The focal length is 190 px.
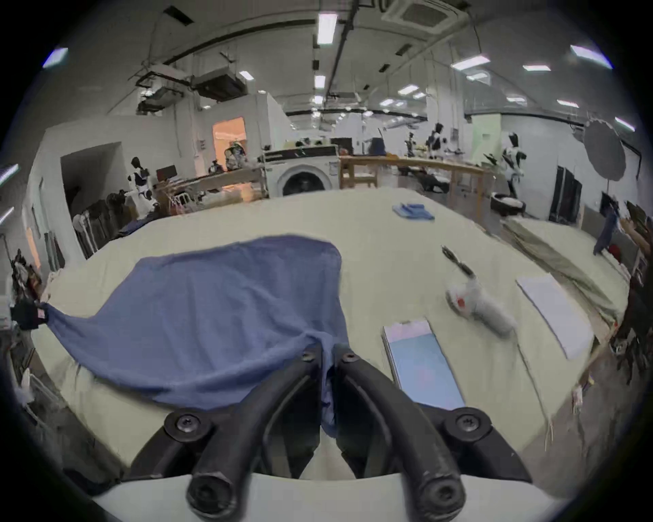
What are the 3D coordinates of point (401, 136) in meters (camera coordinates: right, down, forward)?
(3.110, -5.214, 6.583)

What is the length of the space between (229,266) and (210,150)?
710.0 cm

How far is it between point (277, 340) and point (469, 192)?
17.267 feet

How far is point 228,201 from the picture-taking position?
6.148ft

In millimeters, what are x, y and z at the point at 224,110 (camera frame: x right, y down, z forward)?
(-3397, -5031, 4546)

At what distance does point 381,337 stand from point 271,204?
86.4 centimetres

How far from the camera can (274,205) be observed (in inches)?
35.57

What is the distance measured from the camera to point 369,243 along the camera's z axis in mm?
497

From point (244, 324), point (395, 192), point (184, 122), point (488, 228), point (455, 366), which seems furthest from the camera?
point (184, 122)

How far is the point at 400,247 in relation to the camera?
18.42 inches

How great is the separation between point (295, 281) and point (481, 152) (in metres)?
5.59

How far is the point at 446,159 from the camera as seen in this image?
3.33 metres

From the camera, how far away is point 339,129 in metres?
7.06

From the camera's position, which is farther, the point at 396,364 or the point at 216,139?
the point at 216,139

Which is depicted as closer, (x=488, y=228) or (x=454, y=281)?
(x=454, y=281)

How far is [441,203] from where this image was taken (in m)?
3.02

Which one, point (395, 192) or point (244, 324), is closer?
point (244, 324)

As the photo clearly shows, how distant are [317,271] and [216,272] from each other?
0.24m

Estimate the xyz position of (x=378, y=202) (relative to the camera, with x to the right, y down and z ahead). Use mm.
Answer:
(234, -267, 826)

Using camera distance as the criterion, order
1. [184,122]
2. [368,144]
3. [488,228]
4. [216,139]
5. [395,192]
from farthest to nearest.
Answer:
[216,139]
[184,122]
[488,228]
[368,144]
[395,192]

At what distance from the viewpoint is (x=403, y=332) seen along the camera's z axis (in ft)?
0.82

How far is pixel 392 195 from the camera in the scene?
92.8cm

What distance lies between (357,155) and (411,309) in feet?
5.64
